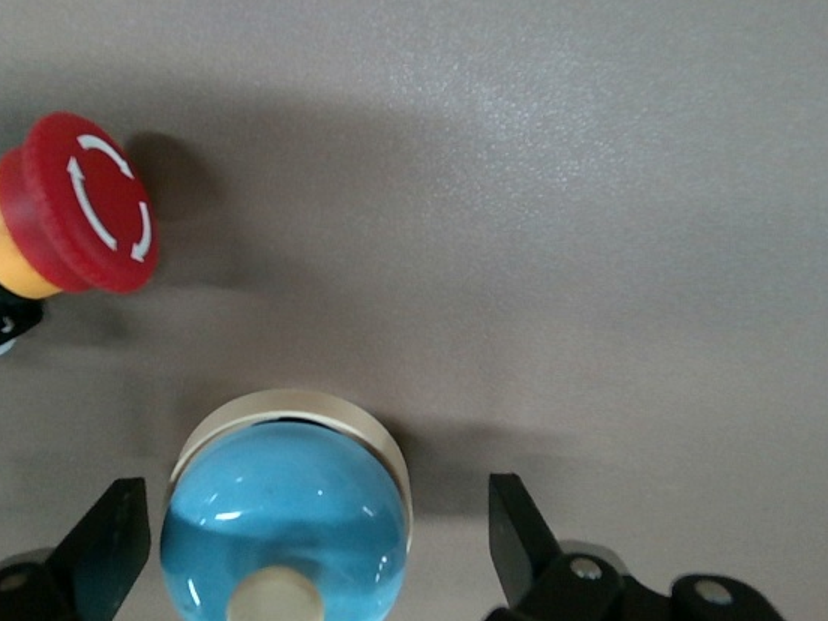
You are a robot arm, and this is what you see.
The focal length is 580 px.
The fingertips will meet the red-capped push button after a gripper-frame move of 41 mm to the left, 80 mm up and 49 mm back.
